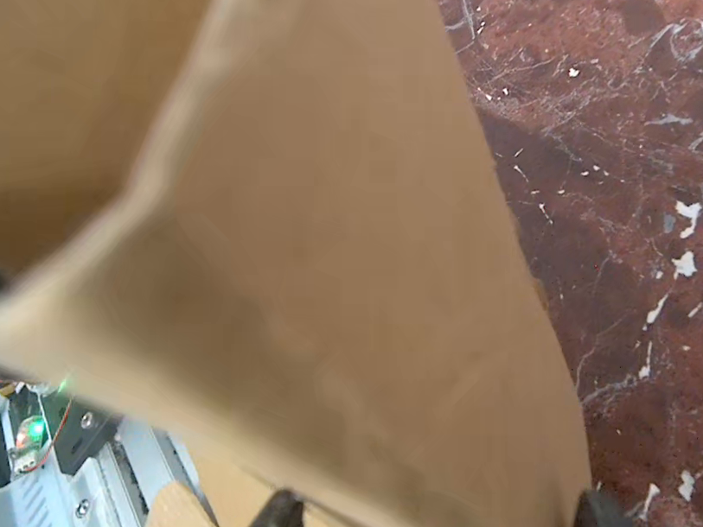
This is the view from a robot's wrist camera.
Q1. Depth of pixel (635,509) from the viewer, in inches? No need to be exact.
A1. 9 inches.

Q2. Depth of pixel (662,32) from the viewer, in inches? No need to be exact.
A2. 11 inches.

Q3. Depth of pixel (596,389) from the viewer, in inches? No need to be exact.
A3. 10 inches.

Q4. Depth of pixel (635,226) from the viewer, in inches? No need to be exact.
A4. 10 inches.

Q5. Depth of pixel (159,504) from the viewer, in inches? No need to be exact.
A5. 14 inches.

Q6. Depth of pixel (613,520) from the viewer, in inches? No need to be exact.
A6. 3 inches.

